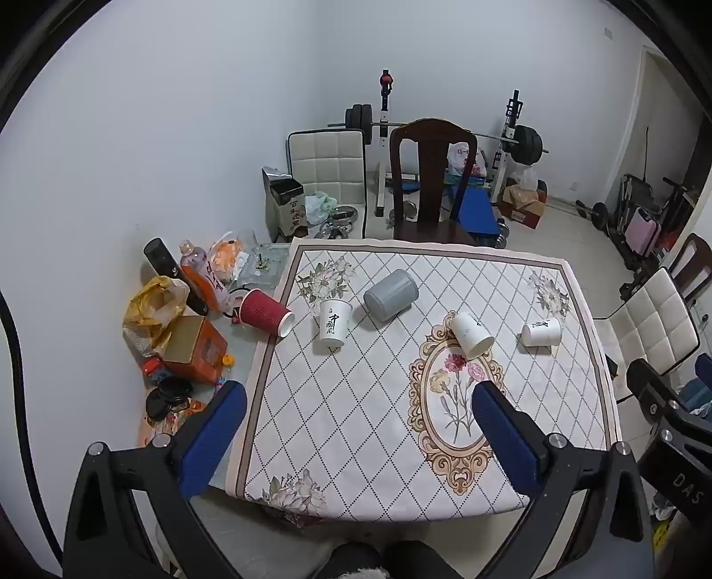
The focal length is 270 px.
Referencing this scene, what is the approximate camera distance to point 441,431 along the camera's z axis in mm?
466

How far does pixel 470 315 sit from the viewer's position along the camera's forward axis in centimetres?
56.0

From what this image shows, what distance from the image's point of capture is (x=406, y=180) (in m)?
2.18

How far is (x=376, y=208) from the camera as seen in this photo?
205.9cm

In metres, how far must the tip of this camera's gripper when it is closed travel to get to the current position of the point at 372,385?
0.42

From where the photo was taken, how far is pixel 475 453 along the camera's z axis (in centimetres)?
43.2

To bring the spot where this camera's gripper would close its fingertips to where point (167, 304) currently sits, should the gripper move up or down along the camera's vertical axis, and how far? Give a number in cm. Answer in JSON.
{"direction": "up", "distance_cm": 2.8}

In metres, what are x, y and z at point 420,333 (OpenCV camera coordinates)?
(0.141, 0.070, 0.600)

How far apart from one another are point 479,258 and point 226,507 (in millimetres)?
1005

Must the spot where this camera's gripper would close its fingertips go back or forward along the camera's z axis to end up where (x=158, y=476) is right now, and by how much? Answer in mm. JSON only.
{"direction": "back", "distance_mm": 78}

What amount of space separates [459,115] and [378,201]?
1.03 metres

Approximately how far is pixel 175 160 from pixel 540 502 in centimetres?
82.1

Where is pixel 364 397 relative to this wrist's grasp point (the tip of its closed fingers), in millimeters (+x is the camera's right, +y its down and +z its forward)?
(13, 153, 388)

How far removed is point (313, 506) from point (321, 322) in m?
0.37

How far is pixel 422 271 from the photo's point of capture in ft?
2.33

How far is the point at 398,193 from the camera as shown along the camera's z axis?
1248mm

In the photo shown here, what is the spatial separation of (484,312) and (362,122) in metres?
1.61

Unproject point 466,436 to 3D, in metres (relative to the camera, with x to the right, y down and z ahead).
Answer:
(0.210, 0.261, 0.454)

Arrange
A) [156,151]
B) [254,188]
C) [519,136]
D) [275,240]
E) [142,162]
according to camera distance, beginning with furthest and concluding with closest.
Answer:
[519,136], [275,240], [254,188], [156,151], [142,162]

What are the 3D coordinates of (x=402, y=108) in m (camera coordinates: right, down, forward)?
(0.347, -1.520, 1.744)

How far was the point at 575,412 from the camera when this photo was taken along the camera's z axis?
0.45 metres

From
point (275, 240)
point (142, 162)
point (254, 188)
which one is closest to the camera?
point (142, 162)

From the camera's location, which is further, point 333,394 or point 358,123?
point 358,123

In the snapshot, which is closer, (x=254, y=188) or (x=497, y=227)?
(x=254, y=188)

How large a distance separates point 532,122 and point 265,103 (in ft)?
7.01

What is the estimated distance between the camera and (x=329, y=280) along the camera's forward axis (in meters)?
0.70

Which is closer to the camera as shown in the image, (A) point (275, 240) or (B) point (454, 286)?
(B) point (454, 286)
